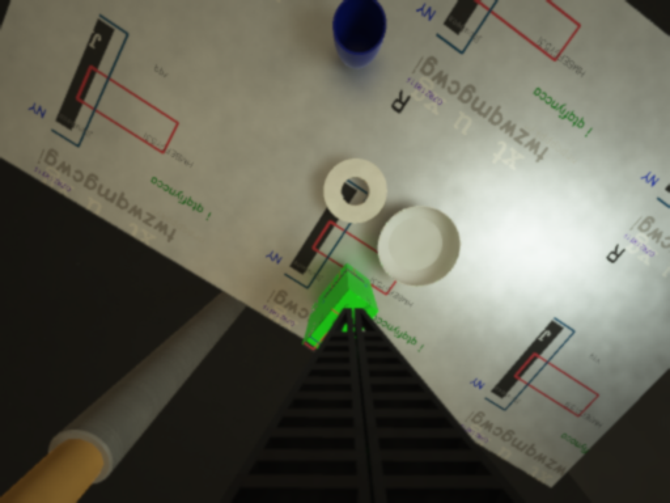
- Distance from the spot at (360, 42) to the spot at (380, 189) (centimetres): 15.5cm
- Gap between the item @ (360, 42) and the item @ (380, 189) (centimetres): 8.9cm
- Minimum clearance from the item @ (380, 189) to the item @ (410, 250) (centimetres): 1.4cm
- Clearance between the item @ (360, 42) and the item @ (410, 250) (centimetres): 15.1cm
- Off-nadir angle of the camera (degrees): 12°
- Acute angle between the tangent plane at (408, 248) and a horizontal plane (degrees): 0°
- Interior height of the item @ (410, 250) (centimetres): 1.9cm
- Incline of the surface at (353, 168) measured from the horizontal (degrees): 0°
